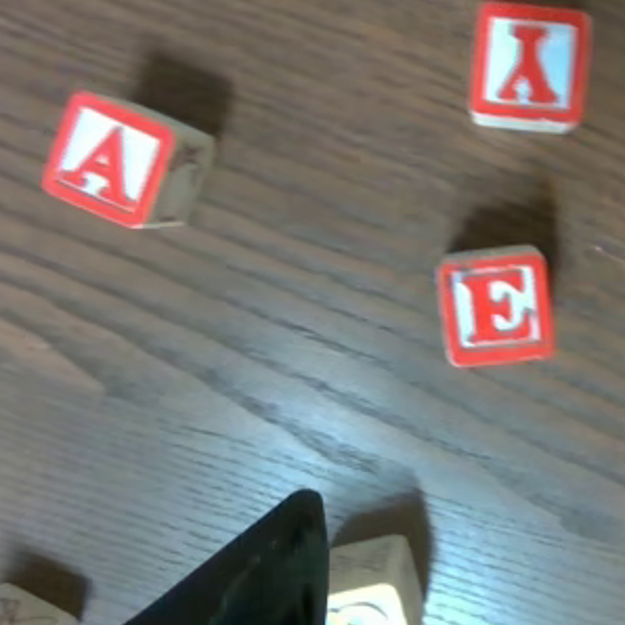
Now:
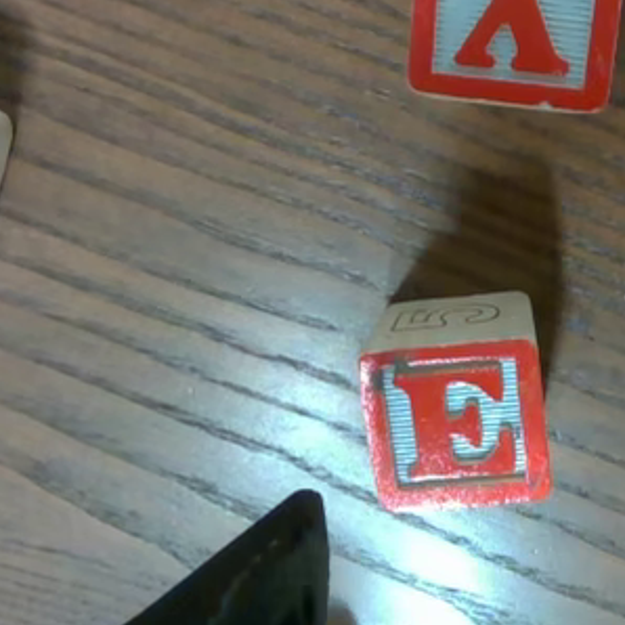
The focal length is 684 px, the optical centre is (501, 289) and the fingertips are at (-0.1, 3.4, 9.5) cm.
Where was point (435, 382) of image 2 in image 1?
[485, 281]
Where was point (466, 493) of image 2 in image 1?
[504, 353]
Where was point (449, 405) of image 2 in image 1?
[493, 297]
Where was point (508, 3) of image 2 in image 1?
[525, 66]
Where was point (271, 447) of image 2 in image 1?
[367, 355]
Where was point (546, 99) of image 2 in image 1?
[546, 116]
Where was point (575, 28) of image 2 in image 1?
[562, 79]
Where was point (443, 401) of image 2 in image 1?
[489, 294]
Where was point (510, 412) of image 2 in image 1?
[529, 301]
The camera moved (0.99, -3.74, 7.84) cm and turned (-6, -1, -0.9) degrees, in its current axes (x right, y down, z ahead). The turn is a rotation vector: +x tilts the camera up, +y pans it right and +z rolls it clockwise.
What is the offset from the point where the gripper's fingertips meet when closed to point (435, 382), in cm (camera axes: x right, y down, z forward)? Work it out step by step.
In image 1: (485, 281)
Lens distortion: small
With the camera's turn undone = (485, 281) rotated by (6, 1, 0.9) degrees = (498, 209)
Parallax in y = 209 − 382 = -173 px
Pixels from centre = 209 − 289 = -80 px
Depth = (focal length × move down − pixels from centre × move ahead) ÷ parallax = (684 × (-3.74) − (-80) × 7.84) ÷ (-173) = (-2558.16 − (-627.2)) ÷ (-173) = -1930.96 ÷ (-173) = 11.2 cm
Right of the camera = (x − centre x) × depth ÷ focal length = (435 − 501) × 11.2 ÷ 684 = -1.1 cm
Down from the camera = (y − centre y) × depth ÷ focal length = (382 − 289) × 11.2 ÷ 684 = 1.5 cm
Offset = (right, down, depth) − fingertips = (-1.1, 1.5, 11.2) − (-0.1, 3.4, 9.5) = (-1.0, -1.9, 1.7) cm
Between the fingers? no
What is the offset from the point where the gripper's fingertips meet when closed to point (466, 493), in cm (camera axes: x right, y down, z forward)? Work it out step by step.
In image 1: (504, 353)
Lens distortion: small
With the camera's turn undone = (504, 353) rotated by (6, 1, 0.9) degrees = (515, 281)
Parallax in y = 281 − 493 = -212 px
Pixels from centre = 281 − 289 = -8 px
Depth = (focal length × move down − pixels from centre × move ahead) ÷ parallax = (684 × (-3.74) − (-8) × 7.84) ÷ (-212) = (-2558.16 − (-62.72)) ÷ (-212) = -2495.44 ÷ (-212) = 11.8 cm
Right of the camera = (x − centre x) × depth ÷ focal length = (466 − 501) × 11.8 ÷ 684 = -0.6 cm
Down from the camera = (y − centre y) × depth ÷ focal length = (493 − 289) × 11.8 ÷ 684 = 3.5 cm
Offset = (right, down, depth) − fingertips = (-0.6, 3.5, 11.8) − (-0.1, 3.4, 9.5) = (-0.5, 0.1, 2.3) cm
Between the fingers? no
